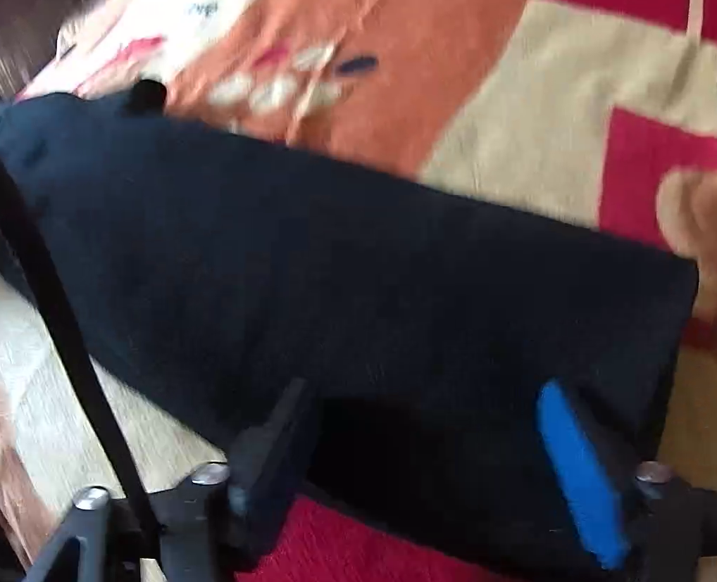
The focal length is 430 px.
Looking at the surface at [689, 333] and the surface at [623, 516], what sits nearer the lens is the surface at [623, 516].
The surface at [304, 254] sits fourteen centimetres from the camera.
The surface at [462, 218] has a depth from the camera of fourteen centimetres.
The distance between the lens and the surface at [316, 483] is twelve centimetres.
The camera's distance to the surface at [599, 184] comes out to seventeen centimetres.
The actual distance between the surface at [304, 254] and the surface at [689, 333] is close to fourteen centimetres.
